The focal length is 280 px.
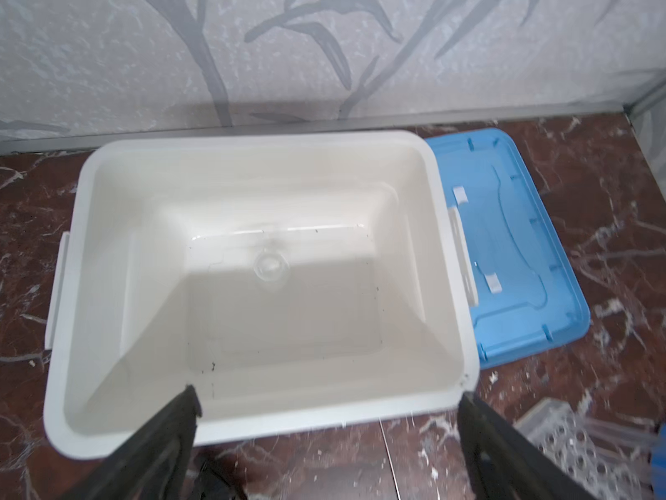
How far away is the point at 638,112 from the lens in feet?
1.914

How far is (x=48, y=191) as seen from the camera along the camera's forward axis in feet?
1.320

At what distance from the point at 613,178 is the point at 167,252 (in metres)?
0.740

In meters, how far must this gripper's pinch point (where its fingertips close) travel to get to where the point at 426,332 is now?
0.219

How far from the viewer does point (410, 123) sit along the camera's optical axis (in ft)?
1.683

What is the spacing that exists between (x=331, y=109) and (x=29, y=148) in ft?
1.609

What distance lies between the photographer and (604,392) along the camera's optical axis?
41.2 centimetres

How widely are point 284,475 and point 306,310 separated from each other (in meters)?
0.187

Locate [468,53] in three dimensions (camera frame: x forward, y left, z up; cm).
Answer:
(43.5, -20.8, 28.2)

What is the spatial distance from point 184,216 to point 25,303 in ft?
0.799

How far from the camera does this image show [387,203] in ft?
1.195

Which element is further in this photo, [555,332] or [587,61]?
[587,61]

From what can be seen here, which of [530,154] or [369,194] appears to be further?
[530,154]

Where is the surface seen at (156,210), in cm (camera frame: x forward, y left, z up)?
(30.3, 19.5, 4.0)

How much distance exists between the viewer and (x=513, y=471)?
6.7cm

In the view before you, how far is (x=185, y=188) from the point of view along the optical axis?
0.300 meters

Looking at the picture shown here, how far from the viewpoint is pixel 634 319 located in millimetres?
448

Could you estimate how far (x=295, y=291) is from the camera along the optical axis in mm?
397

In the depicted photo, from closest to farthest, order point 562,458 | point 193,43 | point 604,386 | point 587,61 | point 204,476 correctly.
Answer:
point 204,476
point 193,43
point 562,458
point 604,386
point 587,61

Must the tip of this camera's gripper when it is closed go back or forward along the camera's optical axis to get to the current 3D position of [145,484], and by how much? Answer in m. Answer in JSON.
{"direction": "back", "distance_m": 0.023}

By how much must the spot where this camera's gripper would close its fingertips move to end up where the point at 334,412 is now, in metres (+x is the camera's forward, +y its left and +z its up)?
(0.116, -0.004, -0.063)

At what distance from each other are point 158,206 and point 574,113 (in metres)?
0.728

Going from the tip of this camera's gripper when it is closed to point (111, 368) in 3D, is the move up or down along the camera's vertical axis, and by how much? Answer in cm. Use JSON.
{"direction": "down", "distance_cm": 4.4}

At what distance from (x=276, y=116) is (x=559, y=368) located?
574 millimetres

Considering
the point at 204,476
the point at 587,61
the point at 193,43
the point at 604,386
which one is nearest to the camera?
the point at 204,476

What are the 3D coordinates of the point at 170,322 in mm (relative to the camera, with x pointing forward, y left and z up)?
(336, 198, -83)
